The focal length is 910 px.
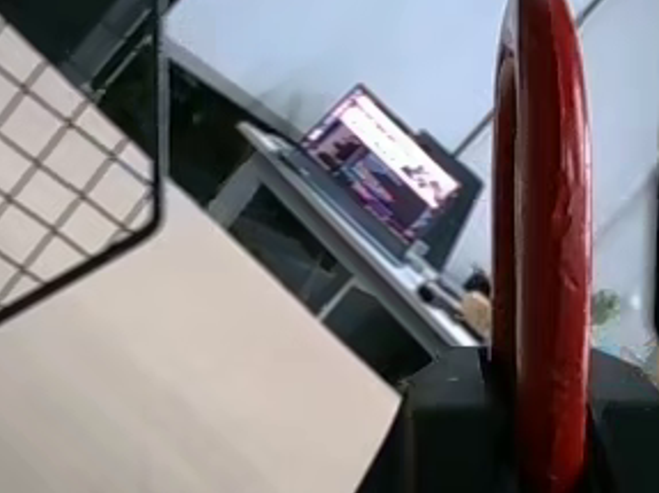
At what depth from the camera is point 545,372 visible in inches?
2.62

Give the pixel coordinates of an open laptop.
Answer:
[384, 163]

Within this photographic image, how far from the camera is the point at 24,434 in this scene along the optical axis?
26.9cm

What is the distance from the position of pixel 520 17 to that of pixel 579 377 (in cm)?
2.9

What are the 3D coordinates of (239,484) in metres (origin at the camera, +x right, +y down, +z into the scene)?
(-0.032, 0.088, 0.336)

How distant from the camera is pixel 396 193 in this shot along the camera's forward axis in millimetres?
1615

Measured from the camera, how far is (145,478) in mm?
294

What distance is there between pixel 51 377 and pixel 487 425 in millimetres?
256

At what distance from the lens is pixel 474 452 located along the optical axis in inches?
2.65

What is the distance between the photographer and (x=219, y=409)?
378mm

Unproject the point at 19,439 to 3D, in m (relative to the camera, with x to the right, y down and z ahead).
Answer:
(-0.086, 0.055, 0.265)

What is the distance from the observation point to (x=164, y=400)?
0.35 metres

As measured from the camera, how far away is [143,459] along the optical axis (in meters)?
0.30
